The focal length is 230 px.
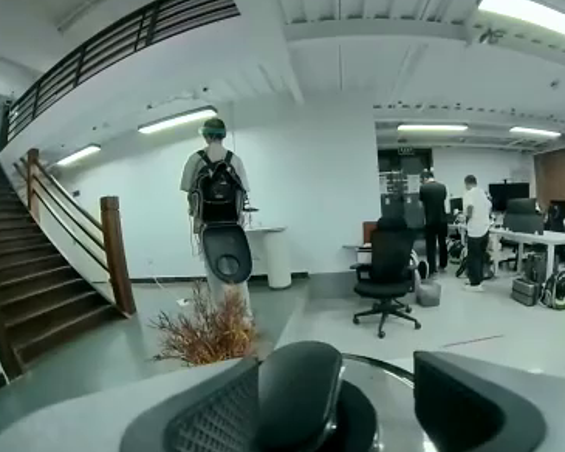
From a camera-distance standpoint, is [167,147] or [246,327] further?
[167,147]

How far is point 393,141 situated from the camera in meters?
4.283

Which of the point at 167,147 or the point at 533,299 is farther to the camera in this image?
the point at 167,147

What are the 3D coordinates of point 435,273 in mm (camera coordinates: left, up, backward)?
(-2534, -774, -3303)

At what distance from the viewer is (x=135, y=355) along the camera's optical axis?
154.6cm

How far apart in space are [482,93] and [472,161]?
2.164m

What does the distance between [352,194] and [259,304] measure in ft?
5.983

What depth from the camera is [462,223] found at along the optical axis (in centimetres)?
382.2

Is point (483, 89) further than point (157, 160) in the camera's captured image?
No

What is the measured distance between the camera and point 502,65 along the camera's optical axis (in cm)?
174.6

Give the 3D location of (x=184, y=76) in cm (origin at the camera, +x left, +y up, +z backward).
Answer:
(119.2, 174.2, -251.5)

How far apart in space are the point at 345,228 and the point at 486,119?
11.085ft

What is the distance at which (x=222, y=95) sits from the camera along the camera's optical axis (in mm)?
3056

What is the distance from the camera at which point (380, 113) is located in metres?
3.512

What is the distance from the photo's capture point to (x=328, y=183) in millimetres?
3063

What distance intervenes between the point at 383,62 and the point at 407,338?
2983 mm

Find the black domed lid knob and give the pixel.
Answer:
(297, 395)

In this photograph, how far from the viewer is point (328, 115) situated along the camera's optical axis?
3020 mm
